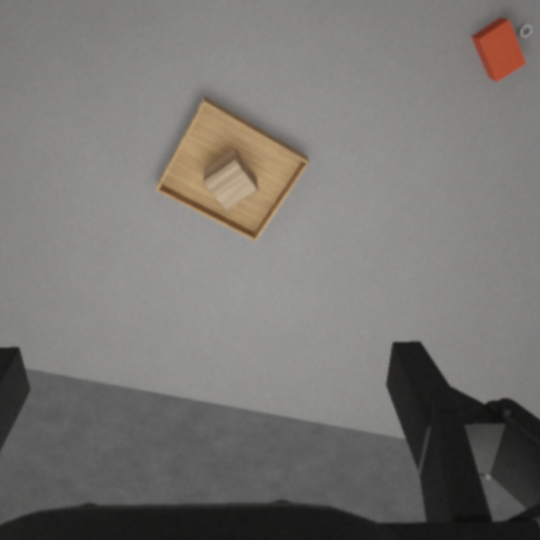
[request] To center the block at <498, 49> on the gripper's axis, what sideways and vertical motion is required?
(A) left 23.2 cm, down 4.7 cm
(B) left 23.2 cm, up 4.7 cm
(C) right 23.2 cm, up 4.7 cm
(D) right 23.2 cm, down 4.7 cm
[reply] (C) right 23.2 cm, up 4.7 cm
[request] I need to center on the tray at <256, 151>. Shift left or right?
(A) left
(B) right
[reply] (B) right
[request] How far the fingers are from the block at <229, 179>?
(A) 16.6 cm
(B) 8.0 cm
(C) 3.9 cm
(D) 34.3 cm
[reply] (D) 34.3 cm
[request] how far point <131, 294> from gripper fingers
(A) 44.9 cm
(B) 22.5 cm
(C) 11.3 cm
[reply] (A) 44.9 cm
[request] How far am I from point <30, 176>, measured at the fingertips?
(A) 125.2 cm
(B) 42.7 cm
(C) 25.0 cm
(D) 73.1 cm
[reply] (B) 42.7 cm
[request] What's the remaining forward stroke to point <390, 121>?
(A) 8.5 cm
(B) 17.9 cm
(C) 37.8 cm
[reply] (C) 37.8 cm
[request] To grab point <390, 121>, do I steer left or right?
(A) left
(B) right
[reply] (B) right
